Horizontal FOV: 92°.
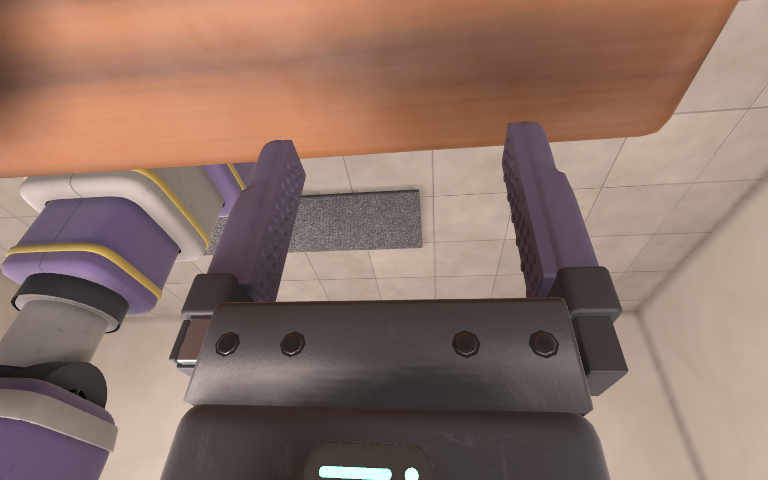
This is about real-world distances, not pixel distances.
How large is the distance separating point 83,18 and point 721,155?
1618 millimetres

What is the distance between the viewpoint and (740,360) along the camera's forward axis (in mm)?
1408

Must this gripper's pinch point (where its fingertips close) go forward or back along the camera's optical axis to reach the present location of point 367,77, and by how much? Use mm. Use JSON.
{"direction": "forward", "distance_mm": 40}

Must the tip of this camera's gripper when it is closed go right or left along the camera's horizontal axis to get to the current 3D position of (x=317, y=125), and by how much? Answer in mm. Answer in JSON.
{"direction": "left", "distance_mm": 38}

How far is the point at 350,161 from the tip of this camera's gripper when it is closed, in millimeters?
1200

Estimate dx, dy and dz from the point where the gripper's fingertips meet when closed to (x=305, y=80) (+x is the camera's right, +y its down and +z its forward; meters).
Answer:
(-0.040, -0.042, 0.042)

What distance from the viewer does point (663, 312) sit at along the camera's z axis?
186.5 centimetres

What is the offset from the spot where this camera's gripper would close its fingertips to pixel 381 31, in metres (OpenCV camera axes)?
(-0.006, -0.053, 0.024)

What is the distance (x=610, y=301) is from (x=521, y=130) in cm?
5.8

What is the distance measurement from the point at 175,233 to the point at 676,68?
0.619 m

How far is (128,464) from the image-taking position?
1942mm

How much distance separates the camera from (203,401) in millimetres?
66

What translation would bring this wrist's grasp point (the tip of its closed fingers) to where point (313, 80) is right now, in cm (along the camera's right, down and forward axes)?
(-3.6, -4.2, 4.2)

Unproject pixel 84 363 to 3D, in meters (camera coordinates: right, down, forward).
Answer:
(-0.352, 0.145, 0.441)

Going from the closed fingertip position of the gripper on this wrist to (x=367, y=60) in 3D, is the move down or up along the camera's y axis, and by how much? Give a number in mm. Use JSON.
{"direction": "up", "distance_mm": 46}

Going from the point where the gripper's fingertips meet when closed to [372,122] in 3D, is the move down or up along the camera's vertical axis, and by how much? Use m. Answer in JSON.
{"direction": "up", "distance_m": 0.028}

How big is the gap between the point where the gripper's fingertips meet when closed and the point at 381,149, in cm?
7.6

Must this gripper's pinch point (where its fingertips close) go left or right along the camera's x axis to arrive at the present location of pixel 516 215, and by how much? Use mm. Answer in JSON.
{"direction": "right", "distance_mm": 33}

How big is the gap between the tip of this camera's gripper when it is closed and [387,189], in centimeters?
128.4

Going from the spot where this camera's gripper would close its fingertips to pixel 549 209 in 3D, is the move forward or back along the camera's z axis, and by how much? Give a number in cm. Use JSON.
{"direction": "back", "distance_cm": 3.4}
